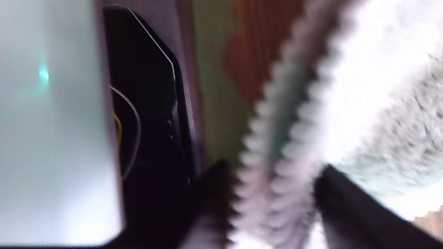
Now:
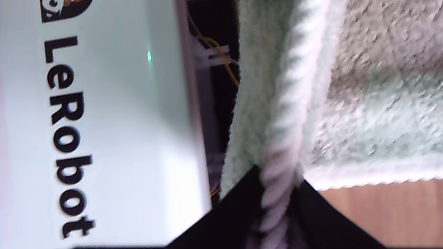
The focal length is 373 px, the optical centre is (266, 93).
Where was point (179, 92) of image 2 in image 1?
[101, 133]
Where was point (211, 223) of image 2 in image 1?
on the gripper
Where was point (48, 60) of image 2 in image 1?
out of view
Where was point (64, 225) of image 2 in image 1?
out of view
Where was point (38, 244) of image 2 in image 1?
out of view
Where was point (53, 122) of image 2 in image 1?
out of view
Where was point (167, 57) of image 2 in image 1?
[81, 77]
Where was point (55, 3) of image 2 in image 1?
out of view
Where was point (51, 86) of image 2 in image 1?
out of view
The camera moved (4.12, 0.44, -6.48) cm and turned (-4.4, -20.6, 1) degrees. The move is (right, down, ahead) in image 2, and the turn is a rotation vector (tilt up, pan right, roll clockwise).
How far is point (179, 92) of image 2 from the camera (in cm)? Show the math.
Match in image 1: (101, 133)
Lens distortion: small
Corrected for the turn = (101, 133) rotated by (4.4, 20.6, -1) degrees = (246, 103)
Disparity in x = 246 − 179 = 67 px
Pixels from centre = 246 − 266 = -20 px
Depth = (focal length × move right − pixels from centre × move ahead) / disparity = (373 × 4.12 − (-20) × (-6.48)) / 67 = (1536.76 − 129.6) / 67 = 1407.16 / 67 = 21.0 cm
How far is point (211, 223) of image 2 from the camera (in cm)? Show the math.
Match in image 1: it moves with the camera, so can't triangulate
Estimated depth ≈ 8.7 cm
